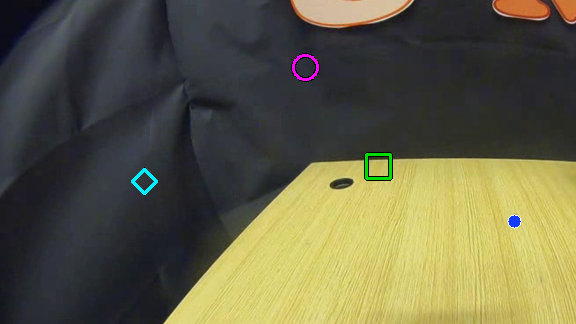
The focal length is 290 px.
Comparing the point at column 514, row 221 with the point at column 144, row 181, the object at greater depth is the point at column 144, row 181.
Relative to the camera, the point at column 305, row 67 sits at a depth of 56.8 cm.
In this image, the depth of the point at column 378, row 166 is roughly 56.1 cm.
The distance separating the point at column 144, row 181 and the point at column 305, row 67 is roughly 43.4 cm.
